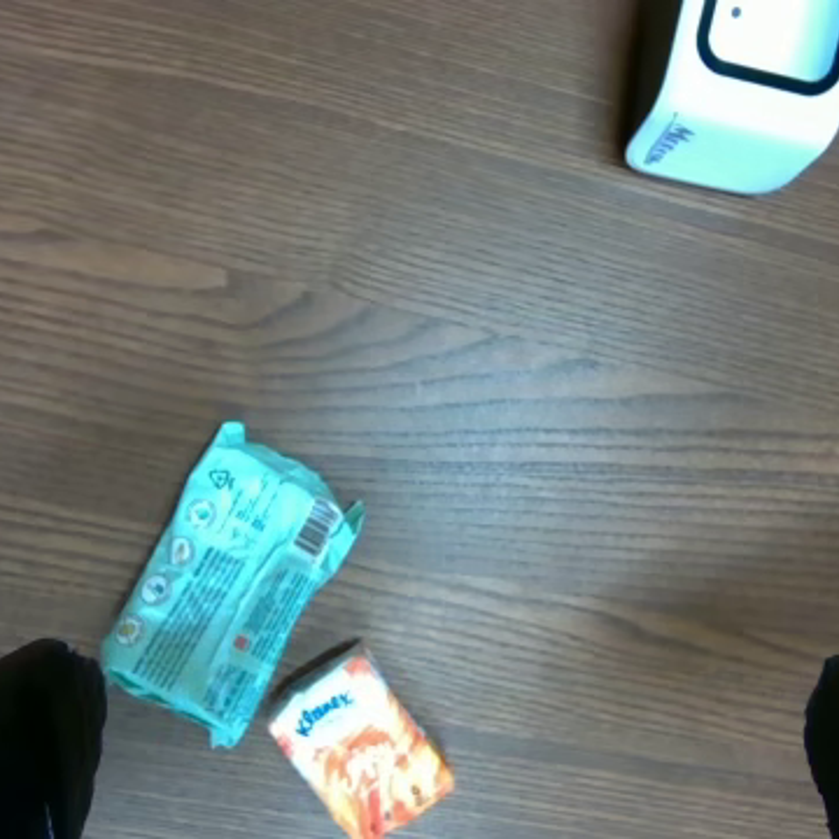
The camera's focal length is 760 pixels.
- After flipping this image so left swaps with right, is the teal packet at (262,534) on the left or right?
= right
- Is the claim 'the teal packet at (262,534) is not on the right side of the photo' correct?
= yes
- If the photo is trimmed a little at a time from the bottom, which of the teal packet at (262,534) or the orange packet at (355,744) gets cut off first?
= the orange packet
